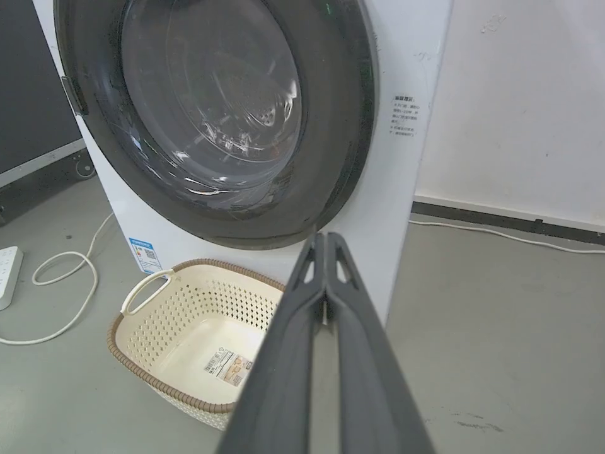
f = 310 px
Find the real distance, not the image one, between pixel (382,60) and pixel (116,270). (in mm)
856 millimeters
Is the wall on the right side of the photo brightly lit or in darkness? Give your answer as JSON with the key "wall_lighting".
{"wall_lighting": "brightly lit"}
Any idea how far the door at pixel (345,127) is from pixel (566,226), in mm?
903 millimeters
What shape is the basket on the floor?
Roughly rectangular with rounded corners
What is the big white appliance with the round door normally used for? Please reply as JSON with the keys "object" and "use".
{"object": "front-loading washing machine", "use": "washing clothes and other laundry"}
